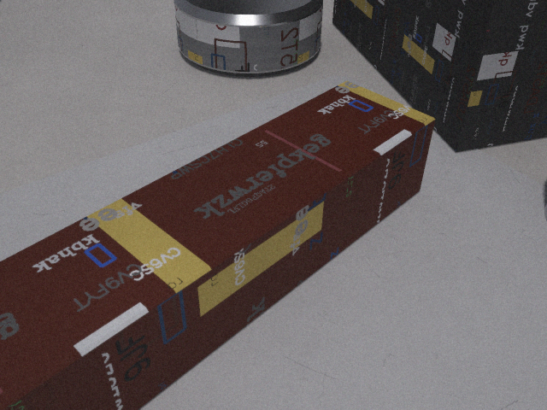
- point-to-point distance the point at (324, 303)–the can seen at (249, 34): 165 millimeters.
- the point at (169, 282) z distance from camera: 154 millimeters.
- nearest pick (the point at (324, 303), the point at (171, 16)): The point at (324, 303).
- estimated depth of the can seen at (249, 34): 303 millimeters.
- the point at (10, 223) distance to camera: 225 millimeters.
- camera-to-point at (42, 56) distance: 339 millimeters.
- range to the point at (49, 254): 161 millimeters.
